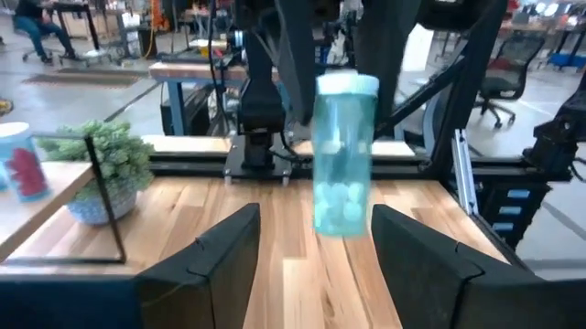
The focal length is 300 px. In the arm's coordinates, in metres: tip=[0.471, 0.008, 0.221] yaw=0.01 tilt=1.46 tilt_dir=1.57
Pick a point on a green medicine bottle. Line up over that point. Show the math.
Green medicine bottle: pixel (344, 108)
Where the gripper would land: below the image
Offset right in the image ≈ 0.009 m
Offset up in the image ≈ 0.028 m
Image right, in the arm's axes = (cos(yaw), sin(yaw)) = (cos(0.01), sin(0.01)) = (1.000, 0.010)
Image up, in the arm's axes = (-sin(yaw), cos(yaw)) = (-0.010, 1.000)
Move = offset right × image right + offset up × image up = 0.009 × (1.000, 0.010) + 0.028 × (-0.010, 1.000) = (0.009, 0.028) m
New position = tip + move = (0.471, 0.008) + (0.009, 0.028) = (0.480, 0.036) m
Distance to move = √(0.009² + 0.028²) = 0.029 m
Lined up to begin with (within 0.02 m)? 0.029 ≥ 0.02, so no
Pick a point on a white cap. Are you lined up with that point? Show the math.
White cap: pixel (339, 82)
Where the gripper would land: below the image
Offset right in the image ≈ 0.006 m
Offset up in the image ≈ 0.032 m
Image right, in the arm's axes = (cos(yaw), sin(yaw)) = (cos(0.01), sin(0.01)) = (1.000, 0.010)
Image up, in the arm's axes = (-sin(yaw), cos(yaw)) = (-0.010, 1.000)
Move = offset right × image right + offset up × image up = 0.006 × (1.000, 0.010) + 0.032 × (-0.010, 1.000) = (0.006, 0.032) m
New position = tip + move = (0.471, 0.008) + (0.006, 0.032) = (0.477, 0.040) m
Distance to move = √(0.006² + 0.032²) = 0.033 m
Lined up (within 0.02 m)? 0.033 ≥ 0.02, so no
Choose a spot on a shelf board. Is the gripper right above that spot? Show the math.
Shelf board: pixel (23, 216)
Where the gripper would land: below the image
Offset right in the image ≈ -0.226 m
Offset up in the image ≈ 0.104 m
Image right, in the arm's axes = (cos(yaw), sin(yaw)) = (cos(0.01), sin(0.01)) = (1.000, 0.010)
Image up, in the arm's axes = (-sin(yaw), cos(yaw)) = (-0.010, 1.000)
Move = offset right × image right + offset up × image up = -0.226 × (1.000, 0.010) + 0.104 × (-0.010, 1.000) = (-0.227, 0.102) m
New position = tip + move = (0.471, 0.008) + (-0.227, 0.102) = (0.244, 0.110) m
Distance to move = √((-0.227)² + 0.102²) = 0.249 m
Lined up (within 0.02 m)? 0.249 ≥ 0.02, so no
